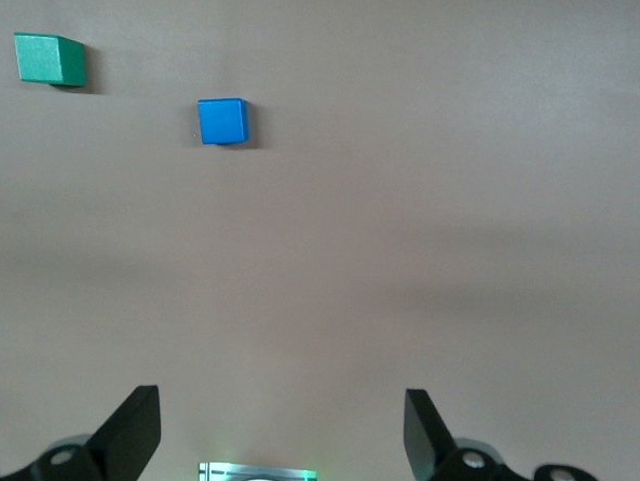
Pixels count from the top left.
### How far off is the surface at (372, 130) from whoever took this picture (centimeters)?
The camera is 53.4 cm from the surface at (372, 130).

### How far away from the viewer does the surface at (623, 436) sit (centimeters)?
Roughly 66.9 cm from the viewpoint.

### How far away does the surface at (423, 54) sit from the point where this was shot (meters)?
The camera is 0.509 m from the surface at (423, 54).

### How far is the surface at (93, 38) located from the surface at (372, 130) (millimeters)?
roughly 359 mm

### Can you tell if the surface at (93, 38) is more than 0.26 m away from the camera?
yes

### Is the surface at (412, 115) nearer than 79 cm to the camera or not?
yes

